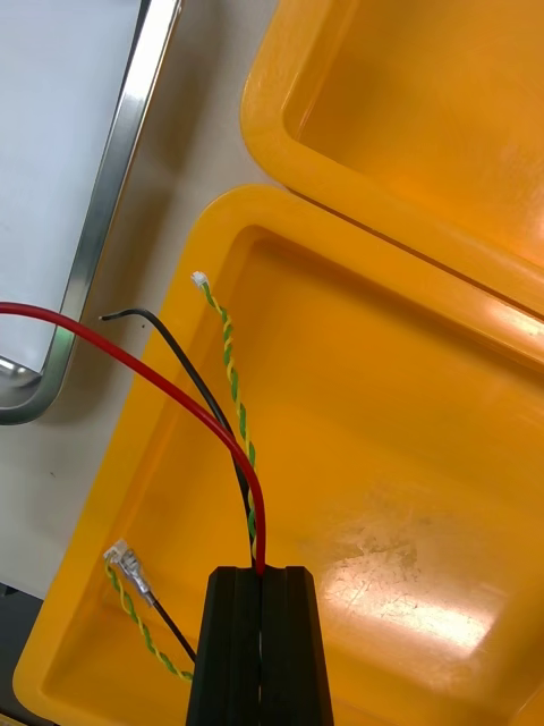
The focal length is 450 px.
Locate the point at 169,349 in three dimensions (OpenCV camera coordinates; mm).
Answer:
(-38, -5, 184)

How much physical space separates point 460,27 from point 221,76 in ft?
0.37

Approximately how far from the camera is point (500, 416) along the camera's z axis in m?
0.25

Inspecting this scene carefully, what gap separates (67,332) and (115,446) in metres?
0.07

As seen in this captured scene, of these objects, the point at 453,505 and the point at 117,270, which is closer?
the point at 117,270

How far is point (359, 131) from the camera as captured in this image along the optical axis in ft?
0.71

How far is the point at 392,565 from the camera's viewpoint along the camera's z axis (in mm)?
284

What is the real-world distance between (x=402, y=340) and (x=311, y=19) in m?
0.15

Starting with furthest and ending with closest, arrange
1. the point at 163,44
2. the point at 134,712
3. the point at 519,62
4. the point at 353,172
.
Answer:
the point at 134,712
the point at 519,62
the point at 163,44
the point at 353,172

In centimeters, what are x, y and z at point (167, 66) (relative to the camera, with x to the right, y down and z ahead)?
(-4.6, -14.4, 21.5)

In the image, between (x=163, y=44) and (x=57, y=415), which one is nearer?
(x=163, y=44)

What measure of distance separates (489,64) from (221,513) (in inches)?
10.93

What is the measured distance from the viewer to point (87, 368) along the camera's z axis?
0.859 ft

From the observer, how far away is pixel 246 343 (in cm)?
24.9

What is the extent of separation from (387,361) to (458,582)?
159 mm

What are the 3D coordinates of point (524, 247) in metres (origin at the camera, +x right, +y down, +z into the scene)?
(0.133, -0.059, 0.226)

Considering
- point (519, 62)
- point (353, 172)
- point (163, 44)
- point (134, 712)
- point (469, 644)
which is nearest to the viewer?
point (353, 172)

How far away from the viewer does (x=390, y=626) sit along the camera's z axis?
299mm

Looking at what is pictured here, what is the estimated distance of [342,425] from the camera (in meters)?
0.26

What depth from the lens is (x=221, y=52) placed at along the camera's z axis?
212 mm

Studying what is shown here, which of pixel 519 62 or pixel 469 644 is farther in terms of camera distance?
pixel 469 644

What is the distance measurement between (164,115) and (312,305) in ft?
0.40

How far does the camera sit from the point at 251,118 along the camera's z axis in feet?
0.52
